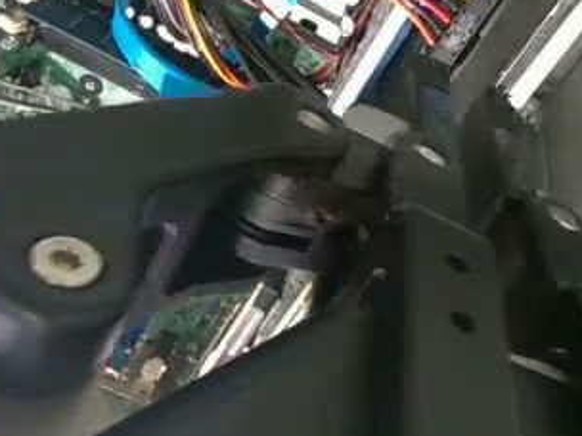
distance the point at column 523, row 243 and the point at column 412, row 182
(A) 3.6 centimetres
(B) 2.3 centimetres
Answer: (B)
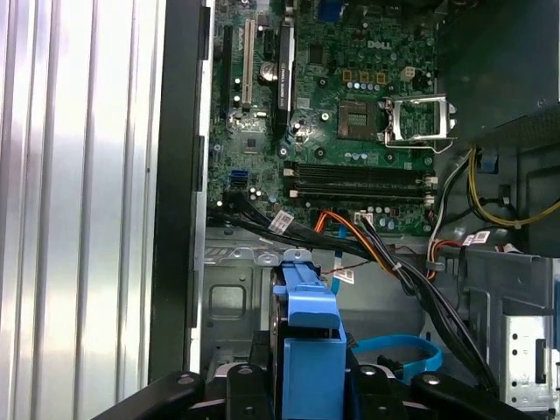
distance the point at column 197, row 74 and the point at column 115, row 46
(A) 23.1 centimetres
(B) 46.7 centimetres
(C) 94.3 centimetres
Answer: (A)
